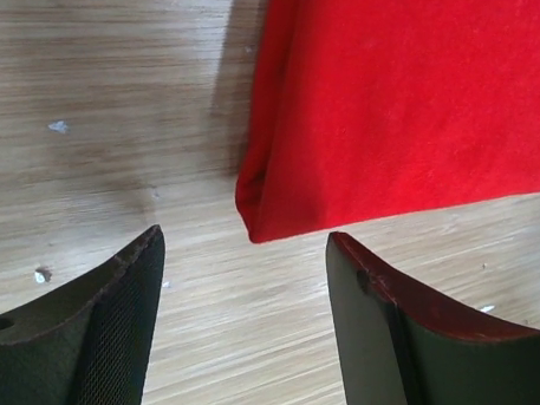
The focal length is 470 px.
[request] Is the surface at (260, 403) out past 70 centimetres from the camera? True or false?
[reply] false
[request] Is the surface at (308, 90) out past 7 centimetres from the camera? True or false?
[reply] true
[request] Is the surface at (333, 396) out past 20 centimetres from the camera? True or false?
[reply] true
